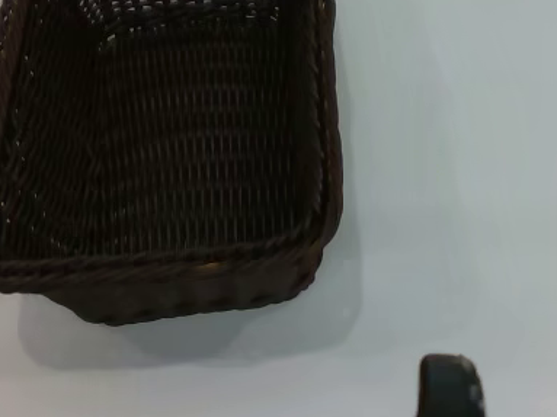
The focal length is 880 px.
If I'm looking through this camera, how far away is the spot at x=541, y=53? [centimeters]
60.4

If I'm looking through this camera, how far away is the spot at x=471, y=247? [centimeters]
52.8

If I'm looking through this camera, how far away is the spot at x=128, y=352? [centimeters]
51.0

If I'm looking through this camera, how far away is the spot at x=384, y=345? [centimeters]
49.9

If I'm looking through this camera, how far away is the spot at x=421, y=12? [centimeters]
63.1

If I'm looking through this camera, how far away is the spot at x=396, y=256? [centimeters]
52.8

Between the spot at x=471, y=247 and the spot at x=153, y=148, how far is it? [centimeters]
21.5

